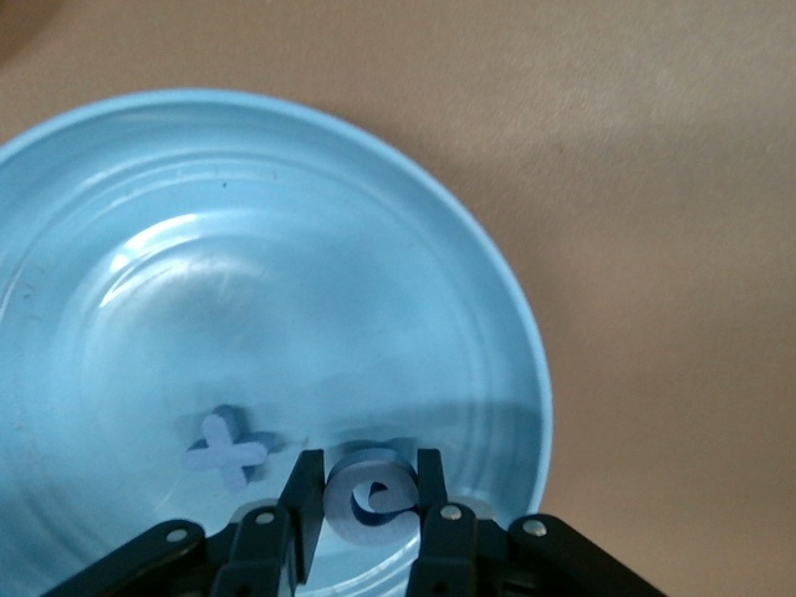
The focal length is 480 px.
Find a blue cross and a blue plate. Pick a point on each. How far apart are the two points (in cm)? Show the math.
Blue cross: pixel (225, 450), depth: about 16.2 cm
Blue plate: pixel (212, 249), depth: about 15.5 cm
Gap in the image plane: about 6.7 cm
Depth gap = 16.2 - 15.5 = 0.7 cm
Straight-line distance = sqrt(gap in the image plane^2 + depth gap^2) = sqrt(6.7^2 + 0.7^2) = 6.7 cm
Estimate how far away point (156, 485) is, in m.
0.173
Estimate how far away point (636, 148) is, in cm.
15.2
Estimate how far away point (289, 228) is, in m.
0.152
